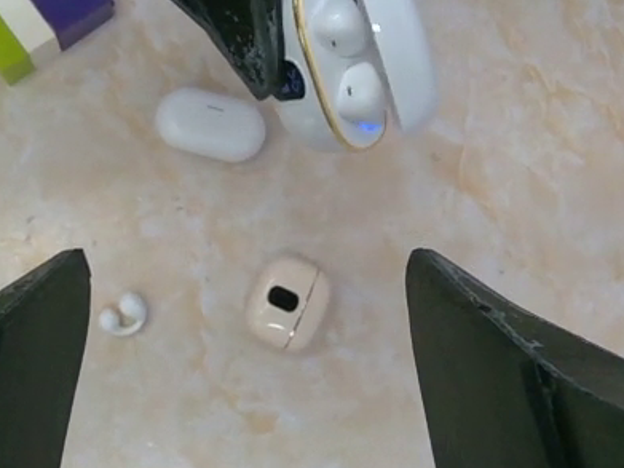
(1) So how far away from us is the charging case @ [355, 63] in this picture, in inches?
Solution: It's roughly 7 in from the lens.
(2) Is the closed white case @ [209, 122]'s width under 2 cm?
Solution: no
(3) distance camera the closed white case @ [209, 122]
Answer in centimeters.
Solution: Around 42 cm.
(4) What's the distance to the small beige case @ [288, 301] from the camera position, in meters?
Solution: The small beige case @ [288, 301] sits about 0.41 m away.
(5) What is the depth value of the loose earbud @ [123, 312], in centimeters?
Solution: 40 cm.
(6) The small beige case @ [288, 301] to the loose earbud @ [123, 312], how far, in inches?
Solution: I get 4 in.
